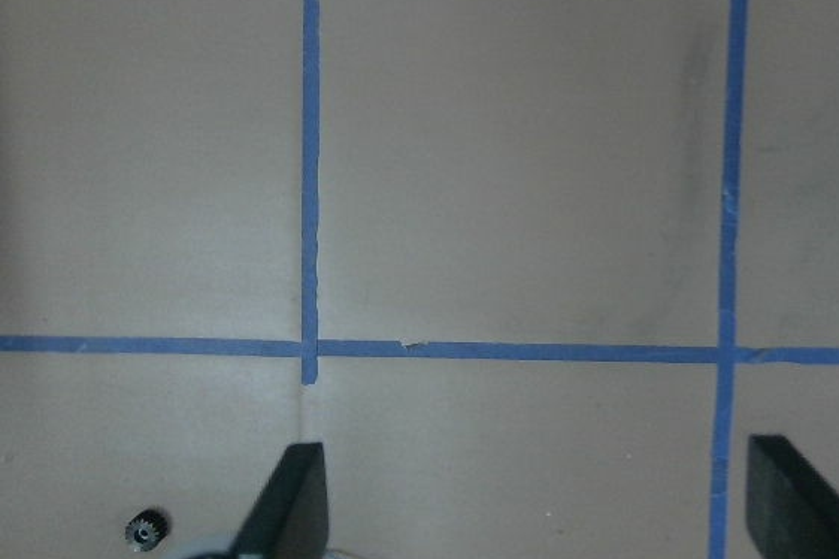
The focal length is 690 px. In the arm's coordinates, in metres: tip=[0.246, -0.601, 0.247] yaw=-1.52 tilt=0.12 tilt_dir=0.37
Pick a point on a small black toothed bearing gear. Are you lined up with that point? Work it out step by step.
Small black toothed bearing gear: pixel (147, 526)
Where the gripper would land: (519, 303)
Offset right in the picture ≈ -0.229 m
Offset up in the picture ≈ -0.132 m
Picture right, in the arm's axes = (cos(yaw), sin(yaw)) = (cos(-1.52), sin(-1.52)) = (0.051, -0.999)
Picture up, in the arm's axes = (-sin(yaw), cos(yaw)) = (0.999, 0.051)
Move = offset right * picture right + offset up * picture up = -0.229 * (0.051, -0.999) + (-0.132) * (0.999, 0.051) = (-0.144, 0.222) m
New position = tip + move = (0.246, -0.601) + (-0.144, 0.222) = (0.102, -0.379) m
Length of the move = sqrt((-0.144)^2 + 0.222^2) = 0.265 m
Lined up (within 0.02 m)? 0.265 >= 0.02, so no
